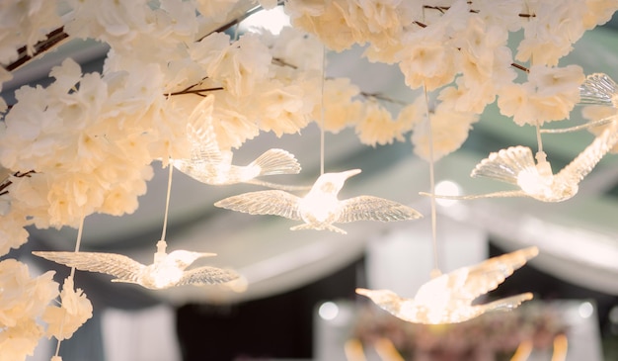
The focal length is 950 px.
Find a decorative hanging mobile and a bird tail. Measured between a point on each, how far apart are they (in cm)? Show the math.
Decorative hanging mobile: at (455, 283), depth ≈ 93.7 cm
Bird tail: at (505, 164), depth ≈ 98.1 cm
Difference across the image ≈ 13.1 cm
Depth difference = 98.1 - 93.7 = 4.4 cm
Distance = sqrt(difference across the image^2 + depth difference^2) = sqrt(13.1^2 + 4.4^2) = 13.8 cm
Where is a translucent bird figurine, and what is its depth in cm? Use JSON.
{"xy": [141, 272], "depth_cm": 97.6}
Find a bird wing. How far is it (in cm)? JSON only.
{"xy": [476, 277], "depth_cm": 95.1}
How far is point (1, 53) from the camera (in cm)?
78.1
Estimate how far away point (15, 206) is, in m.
0.94
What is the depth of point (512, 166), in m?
0.98
